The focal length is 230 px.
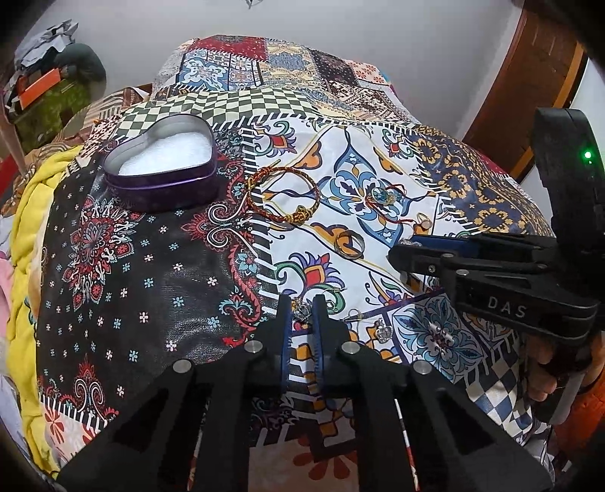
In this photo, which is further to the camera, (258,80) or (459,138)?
(459,138)

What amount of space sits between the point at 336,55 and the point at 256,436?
168.4 centimetres

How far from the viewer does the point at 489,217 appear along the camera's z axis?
17.8 centimetres

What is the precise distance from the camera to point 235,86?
0.442m

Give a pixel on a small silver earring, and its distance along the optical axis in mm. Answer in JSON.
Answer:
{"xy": [301, 311], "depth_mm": 127}

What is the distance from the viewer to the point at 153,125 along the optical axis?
6.29 inches

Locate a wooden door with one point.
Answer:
(529,95)

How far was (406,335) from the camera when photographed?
0.126 metres

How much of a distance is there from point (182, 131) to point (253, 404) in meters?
0.219

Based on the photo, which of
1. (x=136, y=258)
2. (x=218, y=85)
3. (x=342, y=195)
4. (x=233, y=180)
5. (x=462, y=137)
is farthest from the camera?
(x=462, y=137)

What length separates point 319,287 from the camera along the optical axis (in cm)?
13.9

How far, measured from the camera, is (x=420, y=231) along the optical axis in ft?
0.636

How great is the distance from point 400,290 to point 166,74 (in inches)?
25.46

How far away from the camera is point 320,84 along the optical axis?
1.709 feet

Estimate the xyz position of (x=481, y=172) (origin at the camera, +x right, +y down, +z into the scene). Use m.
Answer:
(0.243, -0.098, 0.238)

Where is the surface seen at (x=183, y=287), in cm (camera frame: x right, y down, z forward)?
(-6.6, 2.4, 11.5)

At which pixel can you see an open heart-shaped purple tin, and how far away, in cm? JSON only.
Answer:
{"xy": [159, 167], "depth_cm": 14.4}

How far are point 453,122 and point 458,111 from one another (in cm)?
13.6

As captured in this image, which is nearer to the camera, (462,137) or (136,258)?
(136,258)

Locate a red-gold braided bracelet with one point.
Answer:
(299, 218)

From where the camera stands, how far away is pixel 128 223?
13.7cm

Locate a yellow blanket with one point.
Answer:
(27,235)
